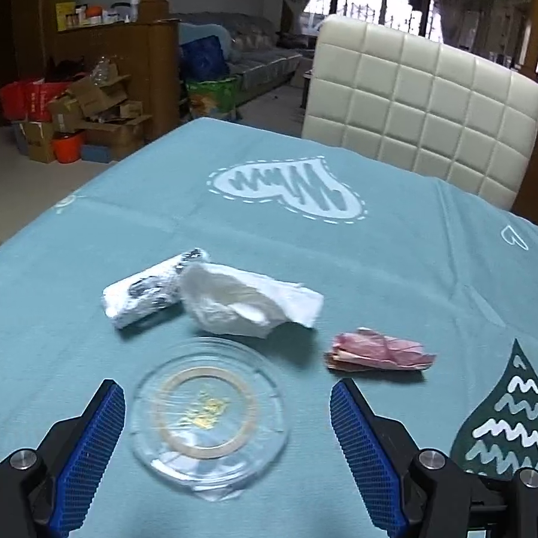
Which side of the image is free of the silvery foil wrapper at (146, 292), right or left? right
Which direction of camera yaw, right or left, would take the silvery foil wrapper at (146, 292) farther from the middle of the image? right
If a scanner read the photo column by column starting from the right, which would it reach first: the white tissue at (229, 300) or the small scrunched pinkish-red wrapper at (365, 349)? the small scrunched pinkish-red wrapper
